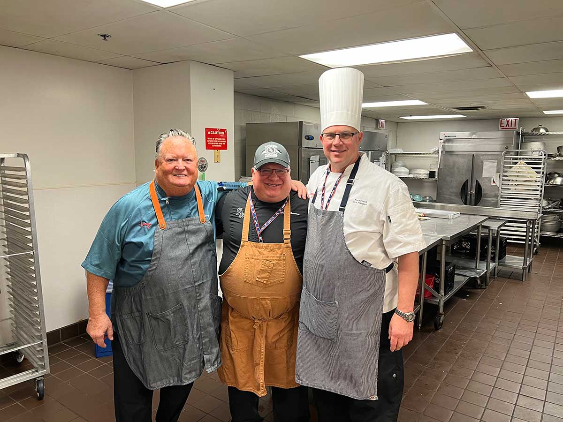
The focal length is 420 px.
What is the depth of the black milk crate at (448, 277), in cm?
403.1
